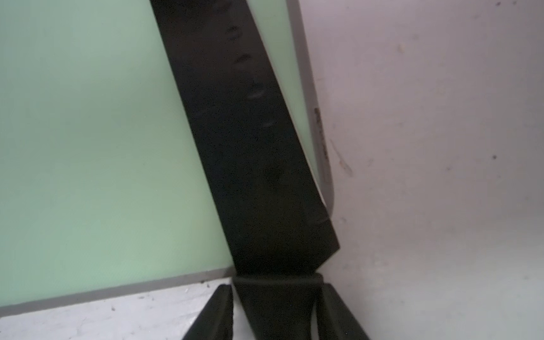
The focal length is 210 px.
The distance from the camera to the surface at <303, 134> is 9 cm.
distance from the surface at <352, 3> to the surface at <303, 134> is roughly 6 cm
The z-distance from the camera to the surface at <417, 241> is 9 cm.
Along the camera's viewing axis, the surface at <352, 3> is 10 cm out.
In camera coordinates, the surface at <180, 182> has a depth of 10 cm.
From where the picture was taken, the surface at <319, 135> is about 9 cm away.
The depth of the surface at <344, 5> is 10 cm.
